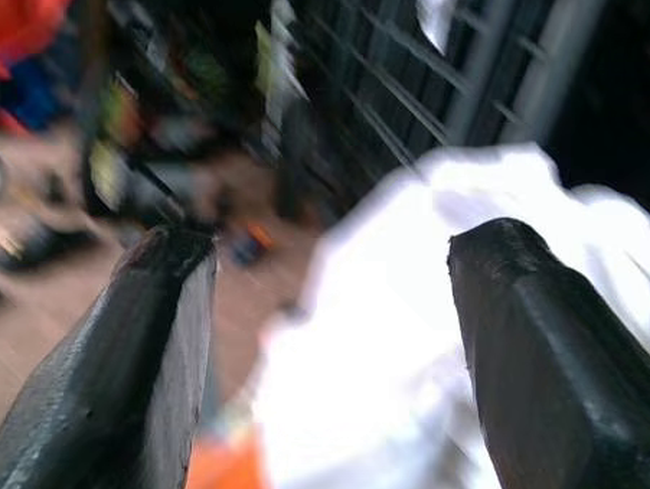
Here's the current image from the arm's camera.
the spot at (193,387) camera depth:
8.4 centimetres.
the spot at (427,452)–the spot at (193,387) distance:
14.2 centimetres.
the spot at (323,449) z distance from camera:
21.7 centimetres.
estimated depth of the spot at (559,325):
7.0 centimetres.
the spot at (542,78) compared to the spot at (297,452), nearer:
The spot at (297,452).
